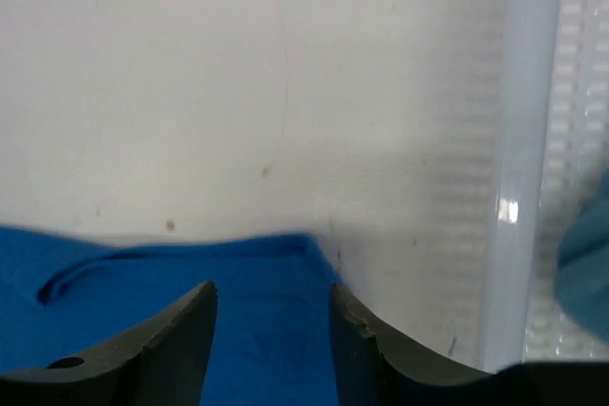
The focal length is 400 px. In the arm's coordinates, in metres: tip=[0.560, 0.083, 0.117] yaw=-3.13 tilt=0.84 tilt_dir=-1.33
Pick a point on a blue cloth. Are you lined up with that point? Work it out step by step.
Blue cloth: at (46, 296)
Where the gripper would land if lowered vertically: (315, 264)
Gap right in the picture ≈ -0.202 m
Gap up in the picture ≈ -0.031 m
Picture right, in the arm's axes = (cos(yaw), sin(yaw)) = (cos(-3.13), sin(-3.13)) = (-1.000, -0.012)
Picture up, in the arm's axes = (-sin(yaw), cos(yaw)) = (0.012, -1.000)
Move = gap right × picture right + gap up × picture up = -0.202 × (-1.000, -0.012) + (-0.031) × (0.012, -1.000) = (0.202, 0.033) m
Target = tip + move = (0.560, 0.083) + (0.202, 0.033) = (0.762, 0.116) m
Length of the move = √(0.202² + 0.033²) = 0.205 m
Lined up (within 0.02 m)? 0.205 ≥ 0.02, so no
